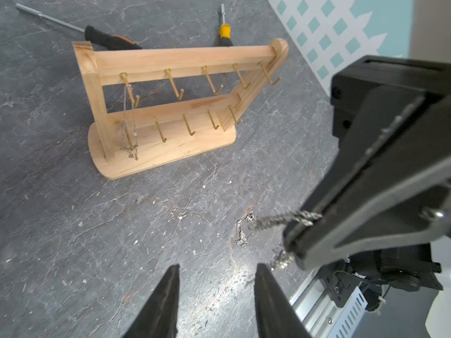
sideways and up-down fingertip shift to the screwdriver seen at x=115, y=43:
6.8in to the left, 4.0in up
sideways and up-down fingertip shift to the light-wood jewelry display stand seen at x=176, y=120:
2.2in to the left, 0.4in up
